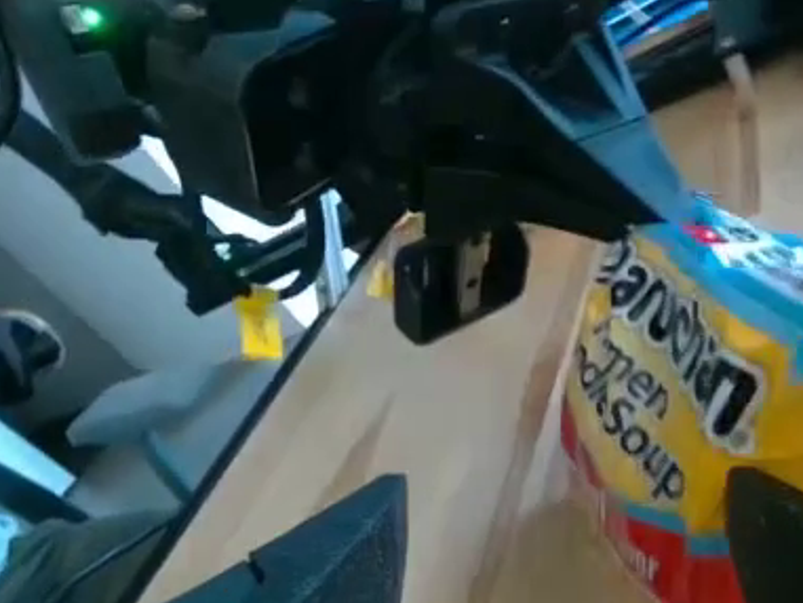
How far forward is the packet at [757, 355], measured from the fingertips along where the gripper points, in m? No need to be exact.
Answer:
0.01
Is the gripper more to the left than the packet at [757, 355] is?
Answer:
Yes.
